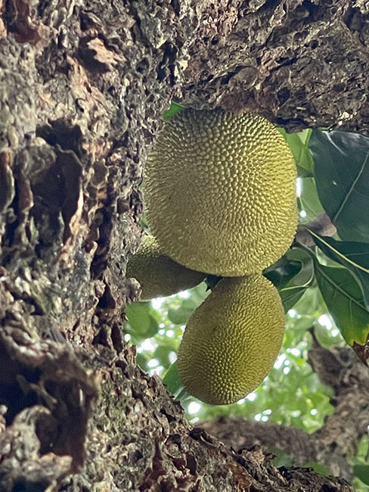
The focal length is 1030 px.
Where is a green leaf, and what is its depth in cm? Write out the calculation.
Pixel: (298, 279)
Edge pixels: (286, 312), (305, 252)
Size in the image = √((305 - 286)² + (312 - 252)²) = 63 px
True size ≈ 11.8 cm
Distance from the camera = focal length · true size / size in the image = 1030 · 11.8 / 63 = 192.9 cm
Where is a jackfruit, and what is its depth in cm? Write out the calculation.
Pixel: (221, 192)
Edge pixels: (192, 109), (248, 272)
Size in the image = √((248 - 192)² + (272 - 109)²) = 172 px
True size ≈ 24.9 cm
Distance from the camera = focal length · true size / size in the image = 1030 · 24.9 / 172 = 149.1 cm
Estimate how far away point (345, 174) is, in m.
1.77
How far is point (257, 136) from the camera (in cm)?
148.2
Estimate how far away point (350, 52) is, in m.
1.49
